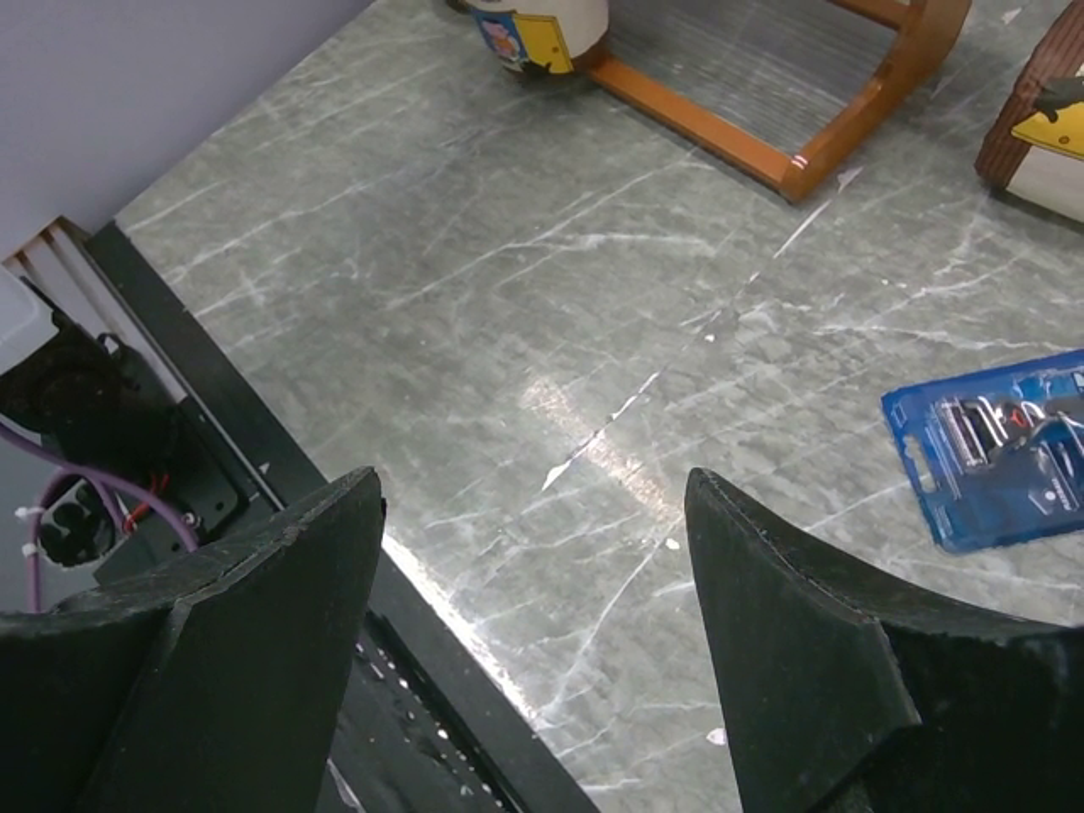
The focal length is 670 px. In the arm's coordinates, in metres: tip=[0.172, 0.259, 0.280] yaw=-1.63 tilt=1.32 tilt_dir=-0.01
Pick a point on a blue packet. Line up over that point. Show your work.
Blue packet: at (991, 439)
Going straight down, the gripper lands at: (651, 625)
Offset right in the image: about 0.202 m
Offset up in the image: about 0.095 m
Image right, in the arm's axes = (cos(yaw), sin(yaw)) = (cos(-1.63), sin(-1.63)) = (-0.059, -0.998)
Image up, in the arm's axes = (-sin(yaw), cos(yaw)) = (0.998, -0.059)
Move = offset right * image right + offset up * image up = 0.202 * (-0.059, -0.998) + 0.095 * (0.998, -0.059) = (0.083, -0.207) m
Goal = tip + move = (0.172, 0.259) + (0.083, -0.207) = (0.255, 0.052) m
Length of the move = sqrt(0.083^2 + (-0.207)^2) = 0.223 m
Lined up already (within 0.02 m)? 0.223 >= 0.02, so no
